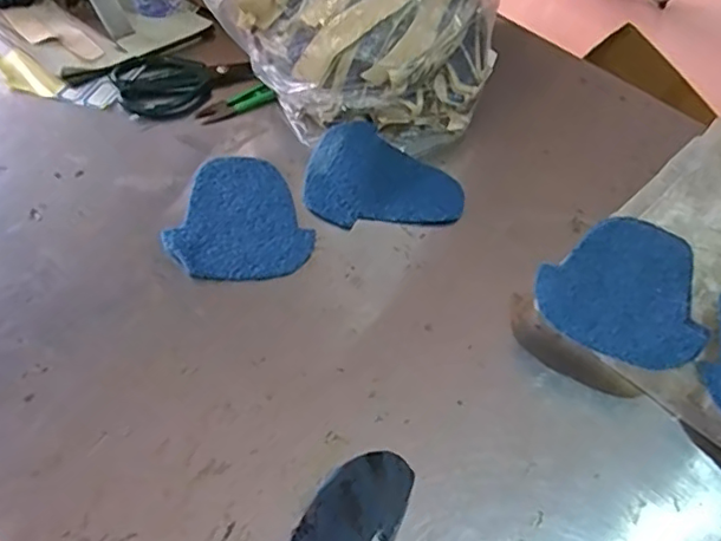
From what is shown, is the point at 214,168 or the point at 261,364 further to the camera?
the point at 214,168

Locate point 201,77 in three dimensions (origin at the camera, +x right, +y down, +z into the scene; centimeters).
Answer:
(-18.0, -21.9, 74.6)

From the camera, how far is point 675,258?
1.887 feet

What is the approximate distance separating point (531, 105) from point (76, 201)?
0.511 m

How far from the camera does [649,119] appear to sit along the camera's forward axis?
773 millimetres

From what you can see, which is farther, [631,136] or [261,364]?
[631,136]

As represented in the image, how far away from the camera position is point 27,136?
68.3cm

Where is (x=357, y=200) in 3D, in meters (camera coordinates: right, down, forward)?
(-0.003, -0.068, 0.635)

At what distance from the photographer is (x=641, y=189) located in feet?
2.234

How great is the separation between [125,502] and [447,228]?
365 millimetres

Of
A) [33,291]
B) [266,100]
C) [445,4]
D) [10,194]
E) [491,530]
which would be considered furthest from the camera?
[266,100]

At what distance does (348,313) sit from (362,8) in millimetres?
307

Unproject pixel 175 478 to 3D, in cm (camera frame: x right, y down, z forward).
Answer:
(-12.4, 14.0, 44.1)

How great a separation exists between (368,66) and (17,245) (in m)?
0.365

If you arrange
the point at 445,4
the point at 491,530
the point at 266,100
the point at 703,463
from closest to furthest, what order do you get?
the point at 491,530 → the point at 703,463 → the point at 445,4 → the point at 266,100

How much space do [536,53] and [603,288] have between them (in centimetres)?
41.6

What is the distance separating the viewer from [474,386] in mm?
510

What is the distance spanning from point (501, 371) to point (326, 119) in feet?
1.106

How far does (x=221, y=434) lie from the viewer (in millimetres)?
467

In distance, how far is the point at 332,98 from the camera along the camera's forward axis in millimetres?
685

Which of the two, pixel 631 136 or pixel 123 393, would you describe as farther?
pixel 631 136

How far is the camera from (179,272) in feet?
1.849

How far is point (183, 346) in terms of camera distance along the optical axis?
0.515 m
